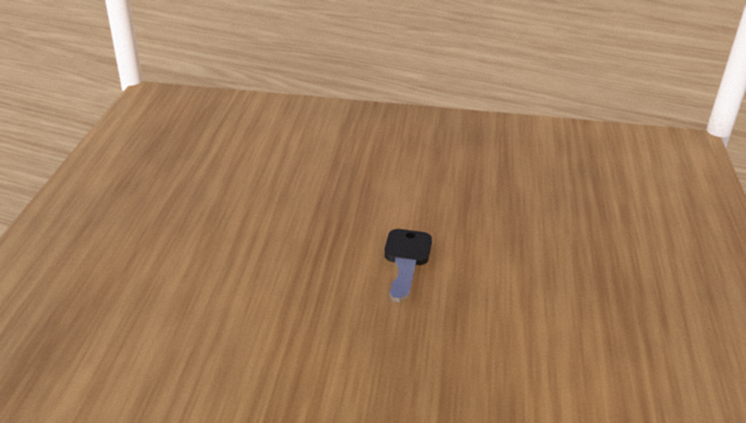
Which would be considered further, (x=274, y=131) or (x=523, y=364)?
(x=274, y=131)

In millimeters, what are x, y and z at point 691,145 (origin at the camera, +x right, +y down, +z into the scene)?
(158, -33, 390)

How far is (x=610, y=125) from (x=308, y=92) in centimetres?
235.5

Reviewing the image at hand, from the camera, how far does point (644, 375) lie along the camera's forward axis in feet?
0.880

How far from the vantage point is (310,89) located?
8.927ft

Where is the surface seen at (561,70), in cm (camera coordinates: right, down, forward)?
(69.2, -51.8, 288.4)

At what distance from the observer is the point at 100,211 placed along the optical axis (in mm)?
336

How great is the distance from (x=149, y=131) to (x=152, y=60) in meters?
2.631

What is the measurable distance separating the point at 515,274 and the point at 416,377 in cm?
6.8

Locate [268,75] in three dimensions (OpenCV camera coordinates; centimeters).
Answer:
(-37.1, -48.4, 279.9)

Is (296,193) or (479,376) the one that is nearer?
(479,376)

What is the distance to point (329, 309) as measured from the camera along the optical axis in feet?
0.955

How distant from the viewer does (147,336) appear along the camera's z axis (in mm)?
278

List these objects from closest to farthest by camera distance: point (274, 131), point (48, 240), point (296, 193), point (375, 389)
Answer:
point (375, 389)
point (48, 240)
point (296, 193)
point (274, 131)

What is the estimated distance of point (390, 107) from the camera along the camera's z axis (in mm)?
415

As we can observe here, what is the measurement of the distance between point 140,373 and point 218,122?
16.6 centimetres

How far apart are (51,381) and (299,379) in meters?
0.082

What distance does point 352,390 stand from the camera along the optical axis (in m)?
0.260

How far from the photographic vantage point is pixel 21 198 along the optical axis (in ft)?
7.126

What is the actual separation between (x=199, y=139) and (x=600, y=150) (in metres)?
0.196

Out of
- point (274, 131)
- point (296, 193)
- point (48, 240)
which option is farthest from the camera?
point (274, 131)

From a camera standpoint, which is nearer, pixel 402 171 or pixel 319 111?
pixel 402 171

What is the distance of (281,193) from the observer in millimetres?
350
